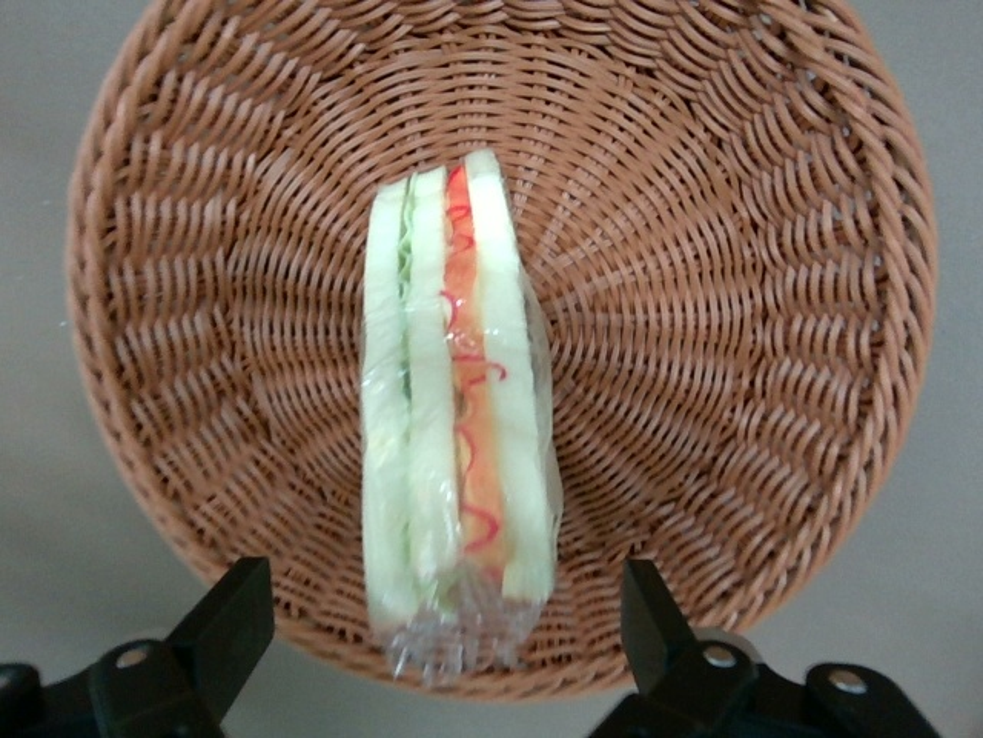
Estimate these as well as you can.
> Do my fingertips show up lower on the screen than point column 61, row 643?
no
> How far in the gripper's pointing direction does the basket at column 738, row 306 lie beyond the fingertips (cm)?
8.0 centimetres
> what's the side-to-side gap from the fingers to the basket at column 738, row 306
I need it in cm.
10.7 centimetres right
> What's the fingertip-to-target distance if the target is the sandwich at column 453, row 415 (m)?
0.042 metres
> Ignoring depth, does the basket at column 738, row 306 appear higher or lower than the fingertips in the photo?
higher
